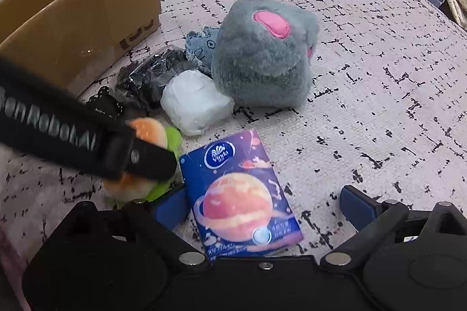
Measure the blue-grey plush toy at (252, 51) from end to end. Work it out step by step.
Actual size ≈ 6.1 cm
Opposite edges: (216, 46), (310, 59)
Size in the image = √((310 - 216)² + (59 - 46)²) = 95 px
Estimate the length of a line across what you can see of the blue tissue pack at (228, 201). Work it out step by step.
Actual size ≈ 4.9 cm
Opposite edges: (193, 213), (279, 184)
Size in the image = √((279 - 193)² + (213 - 184)²) = 91 px
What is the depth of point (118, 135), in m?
0.064
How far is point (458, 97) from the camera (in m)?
0.252
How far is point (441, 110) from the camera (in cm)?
22.3
